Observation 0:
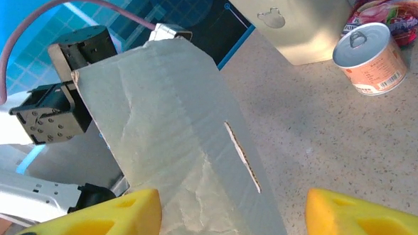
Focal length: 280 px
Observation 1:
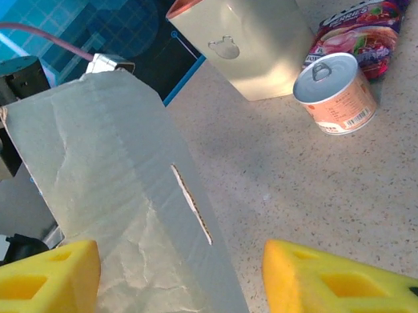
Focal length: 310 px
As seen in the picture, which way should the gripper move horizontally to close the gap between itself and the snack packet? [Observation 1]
Right

